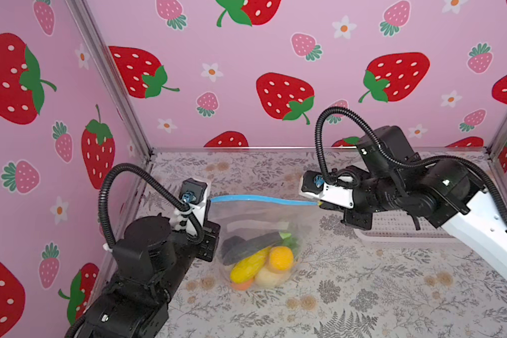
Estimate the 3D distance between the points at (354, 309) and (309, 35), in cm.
71.3
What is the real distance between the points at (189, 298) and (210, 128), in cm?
55.2
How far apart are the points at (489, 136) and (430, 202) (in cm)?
93.3
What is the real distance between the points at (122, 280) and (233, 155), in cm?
79.3
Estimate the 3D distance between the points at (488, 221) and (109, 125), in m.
1.004
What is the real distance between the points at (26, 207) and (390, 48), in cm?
94.1
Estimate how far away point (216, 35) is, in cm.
95.6
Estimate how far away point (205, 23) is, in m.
0.946
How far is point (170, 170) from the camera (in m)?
1.189
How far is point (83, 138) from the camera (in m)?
0.927
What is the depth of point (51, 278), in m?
0.810
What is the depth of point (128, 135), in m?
1.184
